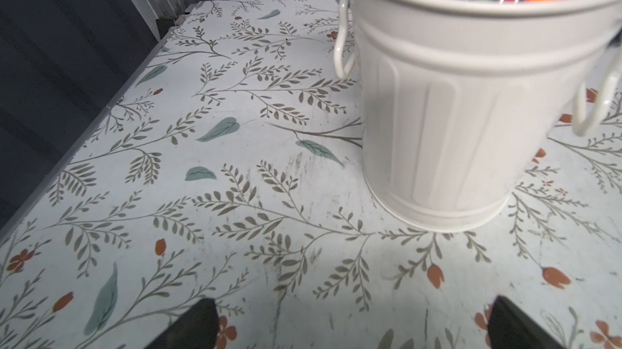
how far is the hand from the pen bucket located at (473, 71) at the finger tips
Use a full sentence.
The pen bucket lies roughly 8.2 cm from the fingertips.
